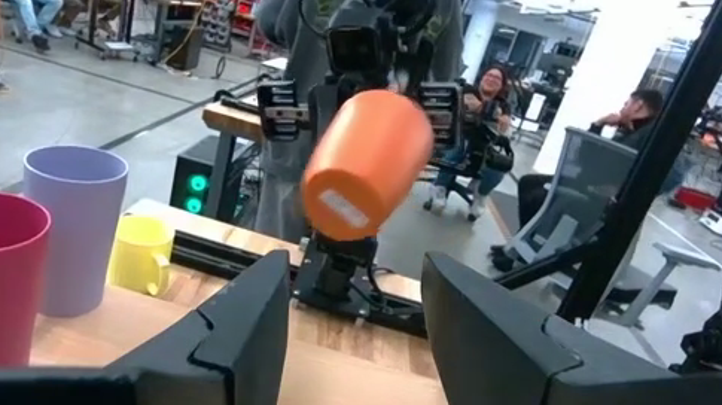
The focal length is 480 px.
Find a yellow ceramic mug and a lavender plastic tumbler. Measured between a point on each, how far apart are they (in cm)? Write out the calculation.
Yellow ceramic mug: pixel (140, 271), depth ~ 65.0 cm
Lavender plastic tumbler: pixel (64, 186), depth ~ 35.5 cm
Offset in the image plane ~ 12.4 cm
Depth offset = 65.0 - 35.5 = 29.5 cm
Total distance = sqrt(offset in the image plane**2 + depth offset**2) = sqrt(12.4**2 + 29.5**2) = 32.0 cm
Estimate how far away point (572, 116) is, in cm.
456.0
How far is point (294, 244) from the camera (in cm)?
96.2
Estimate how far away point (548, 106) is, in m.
4.784
